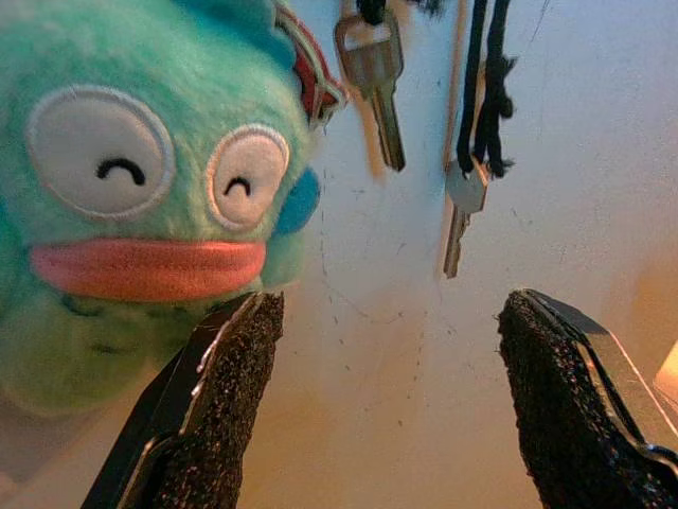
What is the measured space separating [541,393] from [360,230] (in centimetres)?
8.3

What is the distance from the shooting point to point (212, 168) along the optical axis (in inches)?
3.34

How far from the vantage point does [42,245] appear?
84mm

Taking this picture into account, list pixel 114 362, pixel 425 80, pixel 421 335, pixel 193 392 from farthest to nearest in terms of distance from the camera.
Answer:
1. pixel 421 335
2. pixel 425 80
3. pixel 114 362
4. pixel 193 392

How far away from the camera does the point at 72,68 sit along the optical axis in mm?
72

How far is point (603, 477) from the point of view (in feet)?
0.221

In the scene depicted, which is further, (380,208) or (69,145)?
(380,208)

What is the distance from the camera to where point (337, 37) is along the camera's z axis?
0.389 ft

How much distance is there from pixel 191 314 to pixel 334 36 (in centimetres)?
8.3

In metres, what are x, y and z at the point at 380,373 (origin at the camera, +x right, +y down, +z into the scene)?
(0.017, 0.053, 0.192)

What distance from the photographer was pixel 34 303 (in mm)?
91

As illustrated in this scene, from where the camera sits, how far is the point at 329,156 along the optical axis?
0.440ft

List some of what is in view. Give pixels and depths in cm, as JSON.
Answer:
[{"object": "plush", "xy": [137, 191], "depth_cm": 8.1}]

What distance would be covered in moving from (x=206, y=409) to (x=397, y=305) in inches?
4.55

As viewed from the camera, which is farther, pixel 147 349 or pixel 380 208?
pixel 380 208

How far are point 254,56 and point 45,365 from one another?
0.082m

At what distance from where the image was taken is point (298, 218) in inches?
5.03

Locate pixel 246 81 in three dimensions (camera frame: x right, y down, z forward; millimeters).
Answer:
(-19, -35, 87)
